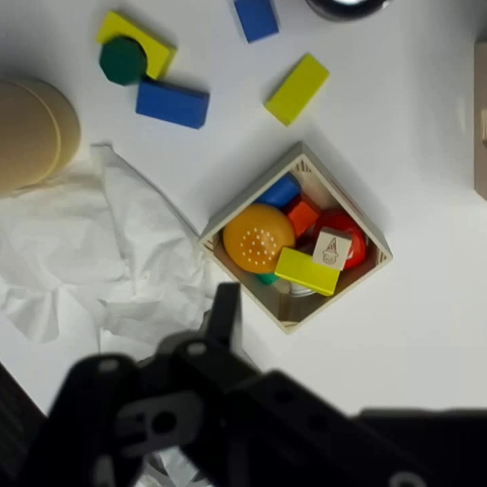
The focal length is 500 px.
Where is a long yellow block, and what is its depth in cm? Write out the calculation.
Location: (308, 76)
Edge pixels: (276, 117), (319, 63)
Span in the image = sqrt((319 - 276)^2 + (117 - 63)^2) = 69 px
True span: about 6.2 cm
Depth = focal length * true span / span in the image = 500 * 6.2 / 69 = 44.9 cm
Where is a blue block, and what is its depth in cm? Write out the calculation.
Location: (172, 103)
Edge pixels: (137, 96), (206, 112)
Span in the image = sqrt((206 - 137)^2 + (112 - 96)^2) = 71 px
True span: about 6.3 cm
Depth = focal length * true span / span in the image = 500 * 6.3 / 71 = 44.4 cm
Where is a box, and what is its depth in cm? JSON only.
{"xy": [290, 310], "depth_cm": 51.5}
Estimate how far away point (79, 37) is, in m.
0.454
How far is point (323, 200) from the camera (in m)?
0.503
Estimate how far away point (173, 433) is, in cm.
11.5
